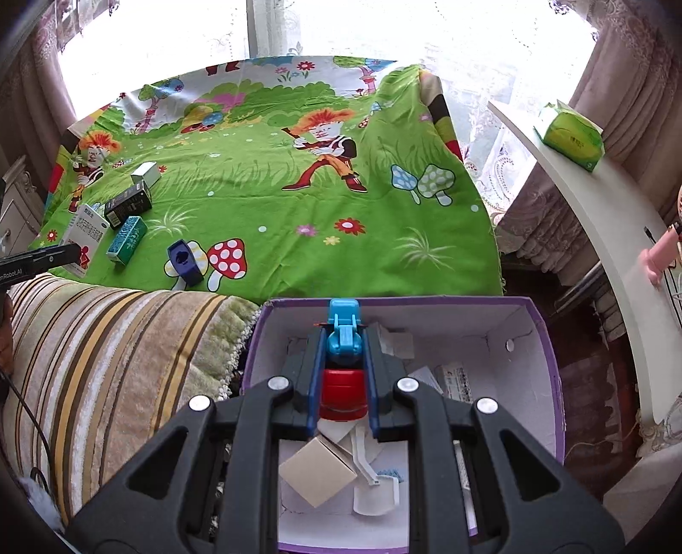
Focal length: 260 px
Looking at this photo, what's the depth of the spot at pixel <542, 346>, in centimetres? approximately 22.8 centimetres
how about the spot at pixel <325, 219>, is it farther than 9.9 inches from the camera yes
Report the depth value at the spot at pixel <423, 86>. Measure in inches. approximately 13.9 inches
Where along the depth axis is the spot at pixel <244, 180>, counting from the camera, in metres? approximately 0.365 metres
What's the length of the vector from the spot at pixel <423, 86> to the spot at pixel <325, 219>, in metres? approximately 0.291 metres
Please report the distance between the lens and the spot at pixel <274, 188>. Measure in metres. approximately 0.353 metres
